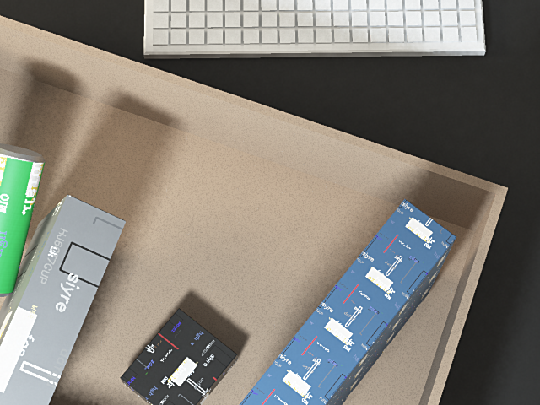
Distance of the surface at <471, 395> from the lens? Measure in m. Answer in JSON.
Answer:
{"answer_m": 1.21}
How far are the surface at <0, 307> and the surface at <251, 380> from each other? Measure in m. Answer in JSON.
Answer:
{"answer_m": 0.26}
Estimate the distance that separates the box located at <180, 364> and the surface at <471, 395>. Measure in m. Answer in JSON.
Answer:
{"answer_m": 0.28}
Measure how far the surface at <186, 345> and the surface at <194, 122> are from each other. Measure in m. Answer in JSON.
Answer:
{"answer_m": 0.23}
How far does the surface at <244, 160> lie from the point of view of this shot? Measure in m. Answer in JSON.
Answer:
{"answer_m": 1.28}
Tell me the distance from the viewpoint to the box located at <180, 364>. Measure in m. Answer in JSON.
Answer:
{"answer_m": 1.19}
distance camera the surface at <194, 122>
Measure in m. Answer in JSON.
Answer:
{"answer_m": 1.26}
